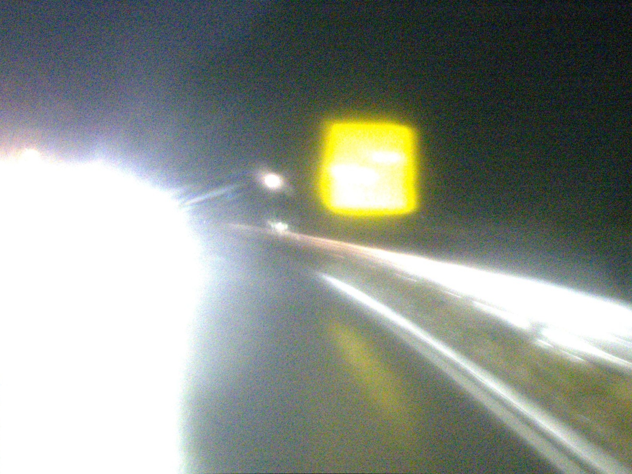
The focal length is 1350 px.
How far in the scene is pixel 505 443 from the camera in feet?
30.2

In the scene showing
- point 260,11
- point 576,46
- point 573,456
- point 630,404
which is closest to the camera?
point 573,456

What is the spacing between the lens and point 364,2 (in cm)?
4441

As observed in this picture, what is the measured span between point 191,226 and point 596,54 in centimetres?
3401

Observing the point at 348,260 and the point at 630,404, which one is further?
the point at 348,260

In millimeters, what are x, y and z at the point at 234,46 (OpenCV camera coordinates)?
(-2656, -6213, 44344)

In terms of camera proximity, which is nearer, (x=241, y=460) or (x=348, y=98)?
(x=241, y=460)

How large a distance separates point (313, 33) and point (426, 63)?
12.6 feet

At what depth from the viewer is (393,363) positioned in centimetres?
4482

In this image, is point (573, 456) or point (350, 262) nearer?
point (573, 456)

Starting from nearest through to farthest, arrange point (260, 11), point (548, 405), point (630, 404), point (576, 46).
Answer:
point (630, 404), point (548, 405), point (576, 46), point (260, 11)

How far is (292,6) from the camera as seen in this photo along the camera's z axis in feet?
146

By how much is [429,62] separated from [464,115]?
6.76ft

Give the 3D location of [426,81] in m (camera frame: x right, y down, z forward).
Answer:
(3.65, -5.10, 44.60)

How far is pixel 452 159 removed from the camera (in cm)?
4480

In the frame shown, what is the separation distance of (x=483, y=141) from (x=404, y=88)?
123 inches

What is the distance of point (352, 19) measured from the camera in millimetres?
44452

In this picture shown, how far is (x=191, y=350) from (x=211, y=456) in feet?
21.9

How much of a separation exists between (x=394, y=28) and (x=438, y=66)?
1.92 m

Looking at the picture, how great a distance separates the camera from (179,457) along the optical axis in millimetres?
8494

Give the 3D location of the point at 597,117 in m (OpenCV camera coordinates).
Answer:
(5.79, -2.43, 27.87)

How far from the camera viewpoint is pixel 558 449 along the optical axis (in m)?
8.95

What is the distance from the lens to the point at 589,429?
9.00 m
